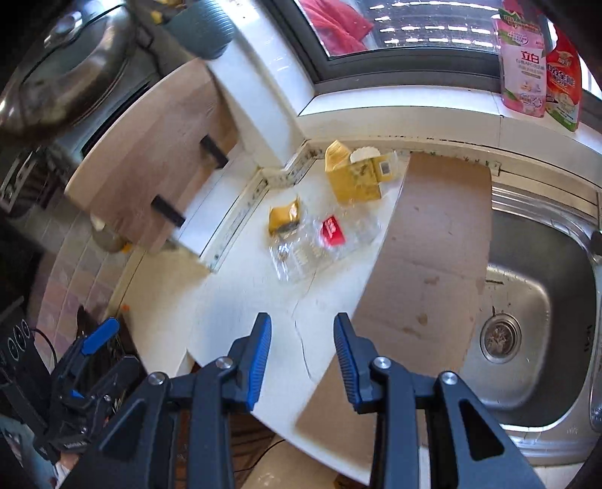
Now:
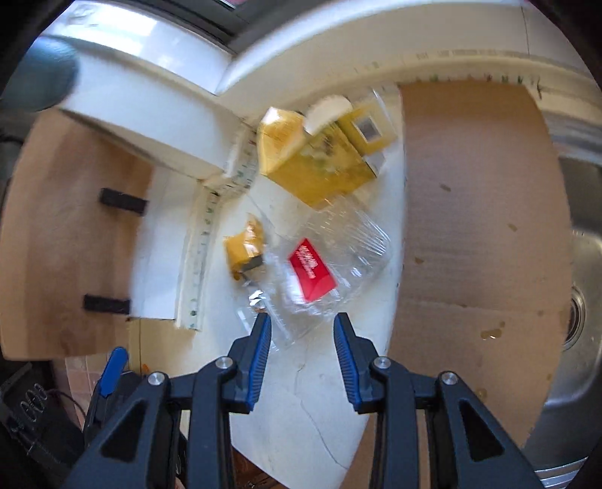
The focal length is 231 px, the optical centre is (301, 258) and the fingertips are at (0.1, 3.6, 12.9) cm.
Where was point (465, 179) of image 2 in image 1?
[431, 208]
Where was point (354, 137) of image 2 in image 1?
[377, 170]
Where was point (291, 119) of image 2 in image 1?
[344, 150]
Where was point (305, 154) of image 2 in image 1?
[350, 169]
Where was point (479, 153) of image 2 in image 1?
[443, 197]
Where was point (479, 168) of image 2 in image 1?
[440, 204]
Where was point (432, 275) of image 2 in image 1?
[399, 247]
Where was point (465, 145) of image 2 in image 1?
[436, 191]
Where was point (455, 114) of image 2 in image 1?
[436, 175]
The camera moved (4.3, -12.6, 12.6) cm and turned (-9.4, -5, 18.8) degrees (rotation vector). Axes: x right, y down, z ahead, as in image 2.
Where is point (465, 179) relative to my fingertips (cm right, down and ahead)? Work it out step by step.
Same point in image 1: (431, 208)
Lens distortion: too large to triangulate
Estimated depth ≈ 15.1 cm
Right of the camera ≈ 13.8 cm
Down from the camera ≈ -6.6 cm
Offset = (right, down, depth) - fingertips = (13.8, -6.6, 15.1) - (0.1, 3.6, 12.9) = (13.7, -10.2, 2.2) cm
Is that point where the fingertips would close? no
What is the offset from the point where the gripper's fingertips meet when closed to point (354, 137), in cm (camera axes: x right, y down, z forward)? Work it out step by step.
Same point in image 1: (377, 170)
Lens distortion: too large to triangulate
Estimated depth ≈ 16.5 cm
Right of the camera ≈ 4.3 cm
Down from the camera ≈ -9.8 cm
Offset = (right, down, depth) - fingertips = (4.3, -9.8, 16.5) - (0.1, 3.6, 12.9) = (4.2, -13.4, 3.6) cm
Is that point where the fingertips would close? no
